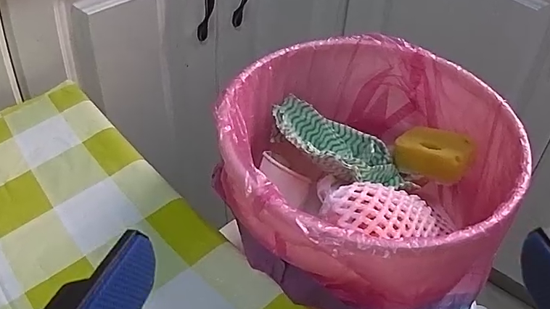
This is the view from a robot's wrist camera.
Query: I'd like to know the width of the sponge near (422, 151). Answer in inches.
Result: I'd say 2.7 in.
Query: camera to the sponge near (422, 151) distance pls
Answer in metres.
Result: Its depth is about 0.377 m.
